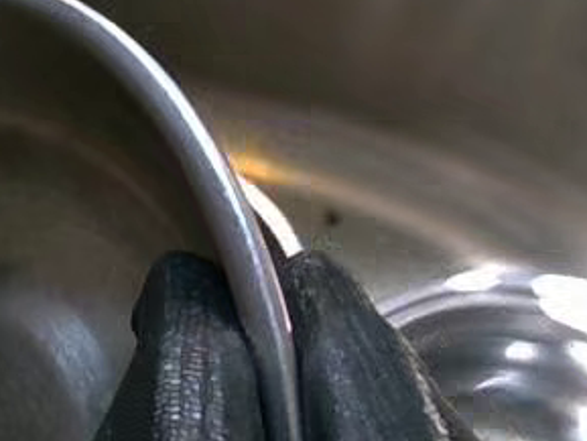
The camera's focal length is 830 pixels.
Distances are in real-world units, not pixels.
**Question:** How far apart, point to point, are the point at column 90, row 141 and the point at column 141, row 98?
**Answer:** Around 1.5in.

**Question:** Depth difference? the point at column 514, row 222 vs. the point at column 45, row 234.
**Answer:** Around 8.9in.

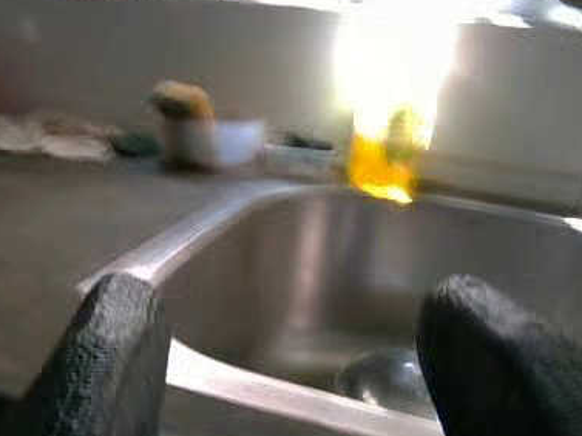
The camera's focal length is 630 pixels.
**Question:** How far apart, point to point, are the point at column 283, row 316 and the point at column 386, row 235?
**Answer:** Around 5.7in.

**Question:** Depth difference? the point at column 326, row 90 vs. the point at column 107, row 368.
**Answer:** Around 26.6in.

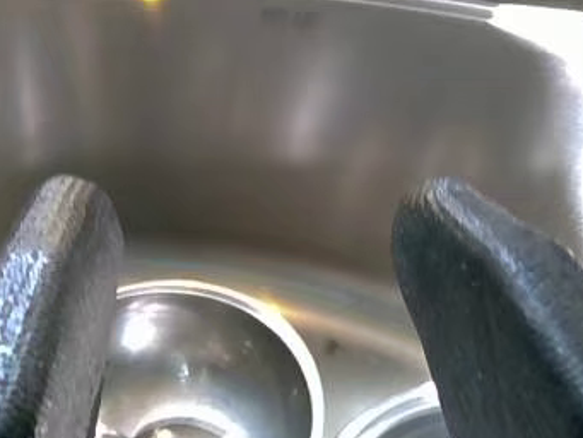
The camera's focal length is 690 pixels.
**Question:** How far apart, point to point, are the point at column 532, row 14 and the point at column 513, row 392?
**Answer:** Around 11.7in.

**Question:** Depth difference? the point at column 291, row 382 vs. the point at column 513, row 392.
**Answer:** Around 10.1in.

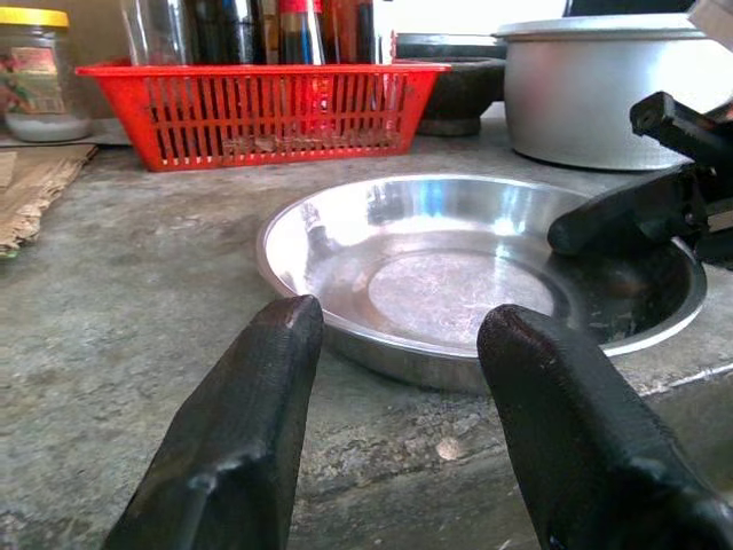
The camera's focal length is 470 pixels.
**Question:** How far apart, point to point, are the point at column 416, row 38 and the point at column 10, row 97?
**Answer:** Around 18.1in.

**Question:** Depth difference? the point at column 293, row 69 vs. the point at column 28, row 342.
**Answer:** Around 7.6in.

